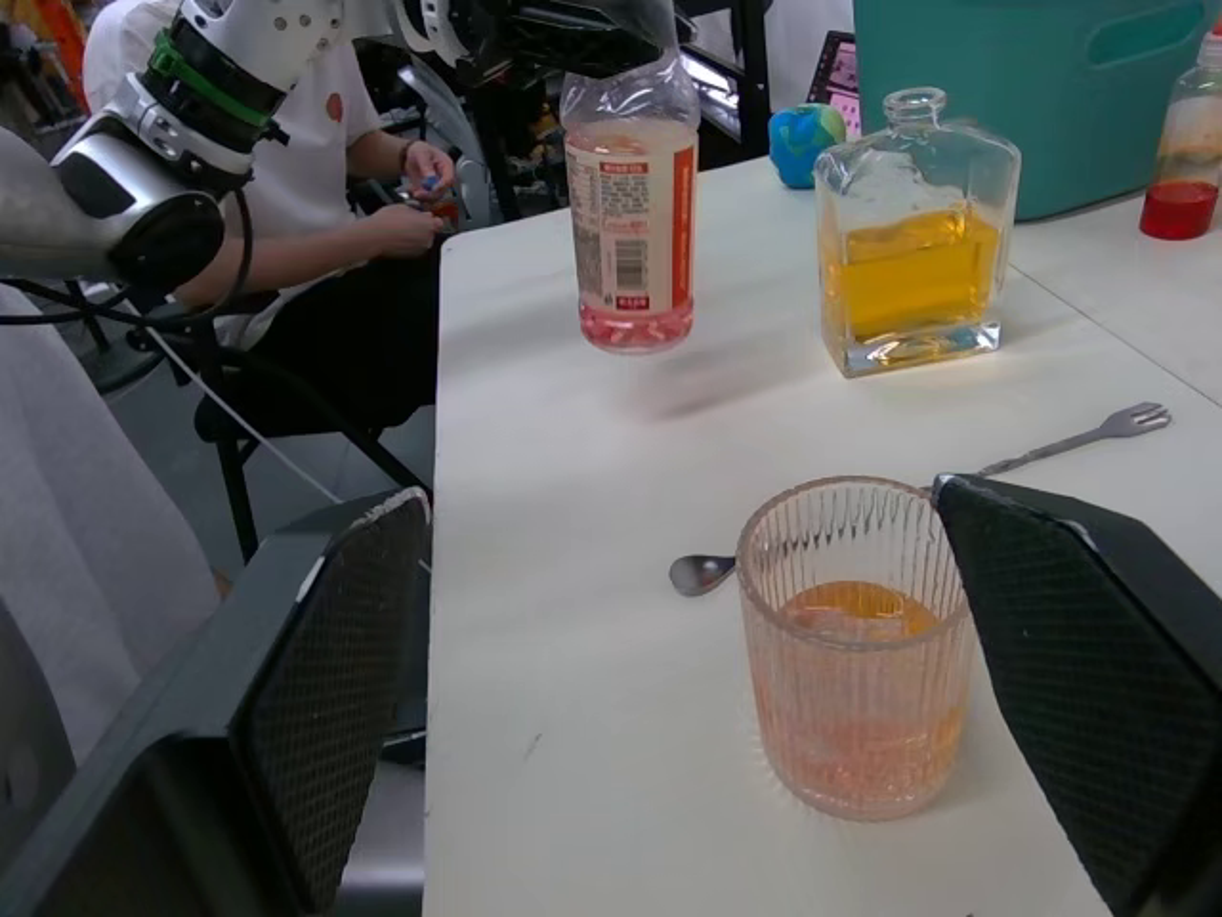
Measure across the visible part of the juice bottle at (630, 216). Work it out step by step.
True size ≈ 13.7 cm
Edge pixels: (630, 71), (630, 352)
Apparent size = 352 - 71 = 281 px
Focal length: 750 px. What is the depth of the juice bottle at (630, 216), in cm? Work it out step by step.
Distance = focal length · true size / apparent size = 750 · 13.7 / 281 = 36.6 cm
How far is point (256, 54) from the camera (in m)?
0.35
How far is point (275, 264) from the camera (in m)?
0.98
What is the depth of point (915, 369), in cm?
42.8
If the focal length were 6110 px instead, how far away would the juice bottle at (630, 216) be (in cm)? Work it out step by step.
Distance = focal length · true size / apparent size = 6110 · 13.7 / 281 = 297.9 cm
